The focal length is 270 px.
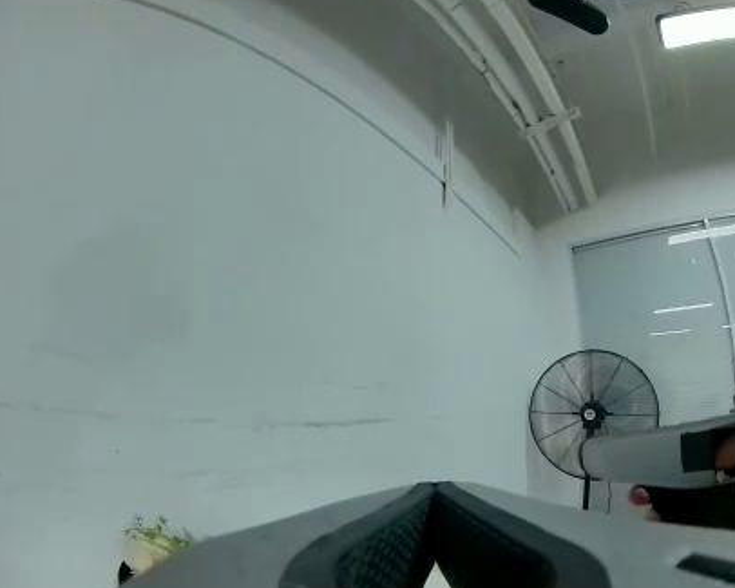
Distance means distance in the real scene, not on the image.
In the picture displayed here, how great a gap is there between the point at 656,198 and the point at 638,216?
0.738 ft

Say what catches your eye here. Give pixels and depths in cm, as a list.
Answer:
- standing fan (592,415): 114.2 cm

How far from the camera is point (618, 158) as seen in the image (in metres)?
1.715

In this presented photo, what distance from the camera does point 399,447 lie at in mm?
785

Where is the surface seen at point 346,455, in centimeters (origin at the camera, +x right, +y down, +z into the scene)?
(-7.2, 43.7, 67.7)

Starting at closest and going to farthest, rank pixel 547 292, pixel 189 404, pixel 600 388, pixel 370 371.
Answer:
pixel 189 404, pixel 370 371, pixel 600 388, pixel 547 292

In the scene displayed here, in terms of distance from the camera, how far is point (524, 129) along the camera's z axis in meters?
1.425

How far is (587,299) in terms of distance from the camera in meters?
1.689

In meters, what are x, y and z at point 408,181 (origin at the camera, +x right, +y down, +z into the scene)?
(0.156, -0.473, 1.135)

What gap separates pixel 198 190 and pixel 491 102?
8.185 ft

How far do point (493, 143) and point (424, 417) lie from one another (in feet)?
7.125

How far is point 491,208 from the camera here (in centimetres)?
165.5

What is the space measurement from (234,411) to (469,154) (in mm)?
1833

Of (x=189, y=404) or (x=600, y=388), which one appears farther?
(x=600, y=388)

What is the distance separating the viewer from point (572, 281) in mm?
1800

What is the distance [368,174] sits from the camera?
994 millimetres

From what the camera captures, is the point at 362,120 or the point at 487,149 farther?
the point at 487,149

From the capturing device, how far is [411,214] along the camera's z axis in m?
1.101
